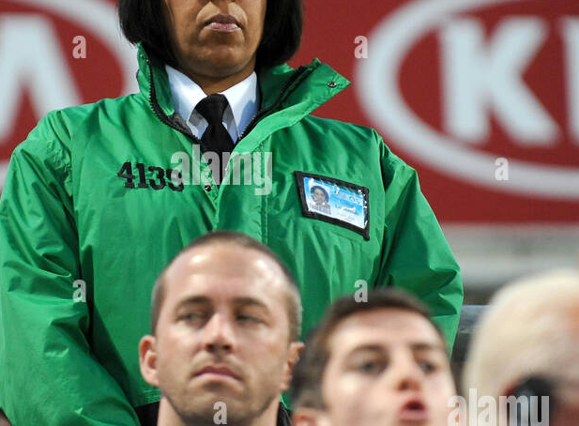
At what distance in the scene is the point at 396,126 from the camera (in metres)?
15.1

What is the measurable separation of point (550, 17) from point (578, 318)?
1193cm

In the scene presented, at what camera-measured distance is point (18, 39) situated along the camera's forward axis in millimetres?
15070

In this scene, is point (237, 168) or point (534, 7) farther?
point (534, 7)

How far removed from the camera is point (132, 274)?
16.1 ft

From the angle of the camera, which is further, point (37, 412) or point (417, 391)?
point (37, 412)

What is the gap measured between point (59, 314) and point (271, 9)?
808mm

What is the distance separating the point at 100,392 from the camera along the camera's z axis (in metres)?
4.83

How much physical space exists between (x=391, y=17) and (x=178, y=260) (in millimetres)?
11308

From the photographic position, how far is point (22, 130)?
49.4 feet

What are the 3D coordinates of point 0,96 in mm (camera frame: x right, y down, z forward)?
(-1367, -553, 15060)

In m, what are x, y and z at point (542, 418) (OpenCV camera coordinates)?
(0.30, 0.24, 3.78)

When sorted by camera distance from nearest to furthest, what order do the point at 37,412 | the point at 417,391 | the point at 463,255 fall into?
the point at 417,391, the point at 37,412, the point at 463,255

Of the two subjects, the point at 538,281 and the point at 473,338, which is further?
the point at 473,338

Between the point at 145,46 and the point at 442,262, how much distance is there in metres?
0.65

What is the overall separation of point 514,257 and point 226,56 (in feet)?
32.6

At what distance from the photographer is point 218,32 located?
5206 mm

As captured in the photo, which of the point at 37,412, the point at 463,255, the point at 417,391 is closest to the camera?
the point at 417,391

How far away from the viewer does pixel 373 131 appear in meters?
5.41

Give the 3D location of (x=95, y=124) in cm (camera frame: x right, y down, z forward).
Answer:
(-32, -15, 521)

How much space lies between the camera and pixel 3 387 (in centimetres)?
499

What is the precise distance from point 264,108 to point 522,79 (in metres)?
10.3

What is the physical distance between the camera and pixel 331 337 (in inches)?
152
